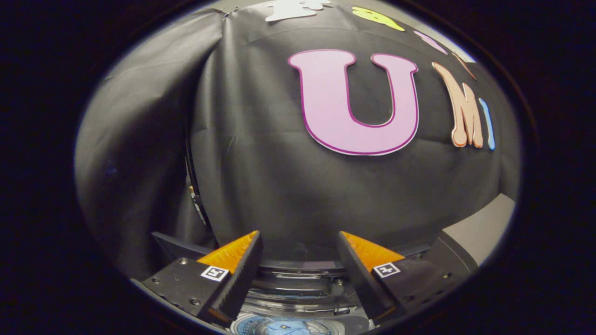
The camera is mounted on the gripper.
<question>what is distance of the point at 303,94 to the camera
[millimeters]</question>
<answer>That's 263 mm.</answer>
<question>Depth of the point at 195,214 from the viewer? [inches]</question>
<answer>The point at 195,214 sits about 11.6 in away.</answer>
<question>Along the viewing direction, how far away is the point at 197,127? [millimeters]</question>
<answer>I'd say 268 mm.</answer>
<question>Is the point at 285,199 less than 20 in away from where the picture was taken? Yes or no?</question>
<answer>Yes.</answer>
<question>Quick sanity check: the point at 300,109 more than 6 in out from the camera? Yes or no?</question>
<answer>Yes.</answer>
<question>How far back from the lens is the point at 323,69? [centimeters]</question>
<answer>Its depth is about 24.5 cm.</answer>
